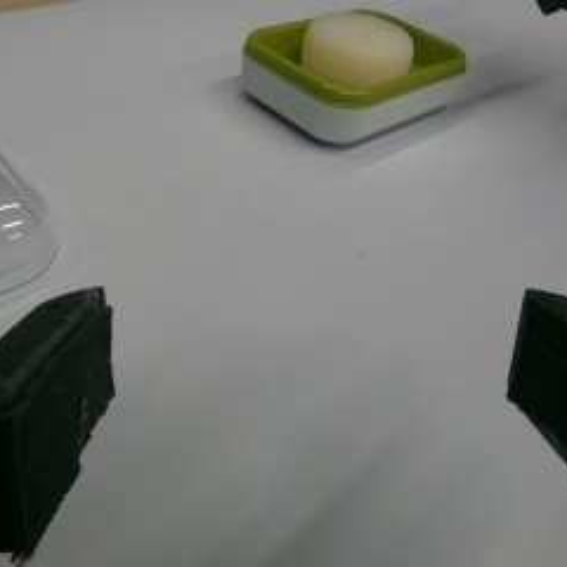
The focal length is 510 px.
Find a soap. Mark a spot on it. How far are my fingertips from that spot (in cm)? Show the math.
Where the fingertips would meet: pixel (310, 317), depth ~ 11.4 cm
Soap: pixel (355, 46), depth ~ 29.5 cm
Ahead = object depth - fingertip depth = 29.5 - 11.4 = 18.1 cm
Right of the fingertips ~ 4.1 cm
Down from the fingertips ~ -14.5 cm
Total distance = sqrt(ahead**2 + right**2 + down**2) = sqrt(18.1**2 + 4.1**2 + (-14.5)**2) = 23.6 cm
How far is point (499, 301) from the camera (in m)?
0.234
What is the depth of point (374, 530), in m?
0.158
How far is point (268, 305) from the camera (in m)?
0.213
